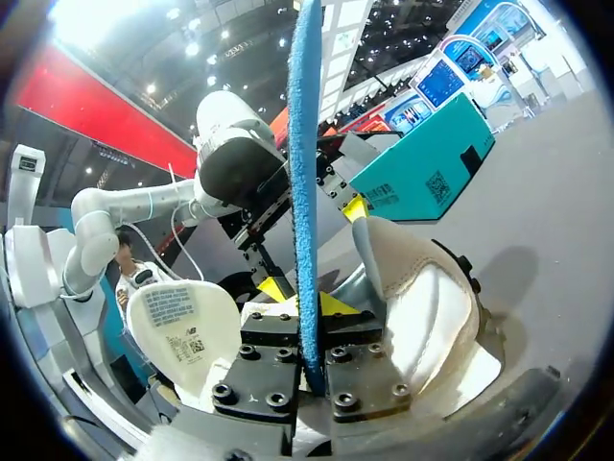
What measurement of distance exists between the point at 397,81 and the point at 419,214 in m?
8.436

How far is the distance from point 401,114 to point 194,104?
665.3 centimetres

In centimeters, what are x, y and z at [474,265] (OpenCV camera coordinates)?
(15.7, 4.3, 14.6)

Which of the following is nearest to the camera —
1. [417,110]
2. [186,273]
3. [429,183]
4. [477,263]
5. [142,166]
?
[477,263]

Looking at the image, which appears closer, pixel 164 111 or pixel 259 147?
pixel 259 147

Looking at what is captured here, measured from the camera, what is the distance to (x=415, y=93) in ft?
17.999

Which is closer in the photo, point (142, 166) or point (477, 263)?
point (477, 263)

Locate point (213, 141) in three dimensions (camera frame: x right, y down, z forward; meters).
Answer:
(-0.084, -0.068, 0.151)

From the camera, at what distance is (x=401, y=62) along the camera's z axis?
5.637 metres

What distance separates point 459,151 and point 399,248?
0.340 meters

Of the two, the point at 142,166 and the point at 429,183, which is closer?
the point at 429,183

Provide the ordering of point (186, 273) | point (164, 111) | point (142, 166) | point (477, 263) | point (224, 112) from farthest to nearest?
point (142, 166), point (164, 111), point (186, 273), point (224, 112), point (477, 263)

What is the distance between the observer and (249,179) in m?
0.186

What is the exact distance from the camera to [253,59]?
410.2 cm

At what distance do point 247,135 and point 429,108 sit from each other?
7667 millimetres

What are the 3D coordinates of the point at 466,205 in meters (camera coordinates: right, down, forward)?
(0.237, -0.025, 0.244)

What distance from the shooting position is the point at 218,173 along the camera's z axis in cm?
16.0

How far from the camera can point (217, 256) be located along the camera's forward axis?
244.8cm

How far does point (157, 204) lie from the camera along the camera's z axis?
49.6 cm

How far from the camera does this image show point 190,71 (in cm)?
340.5

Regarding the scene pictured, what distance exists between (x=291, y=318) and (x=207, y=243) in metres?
2.746

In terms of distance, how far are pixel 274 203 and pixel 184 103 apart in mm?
5994

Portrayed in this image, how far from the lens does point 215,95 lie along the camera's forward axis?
28.8 centimetres
